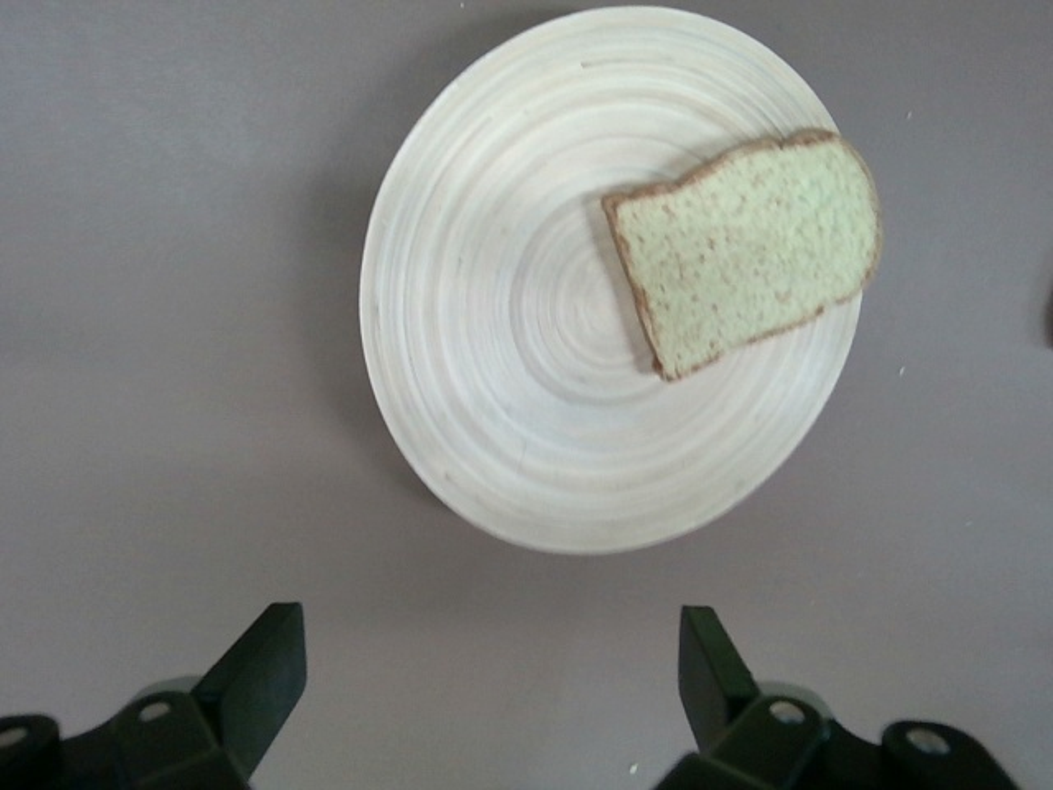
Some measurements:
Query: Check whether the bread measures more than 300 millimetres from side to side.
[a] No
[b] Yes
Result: a
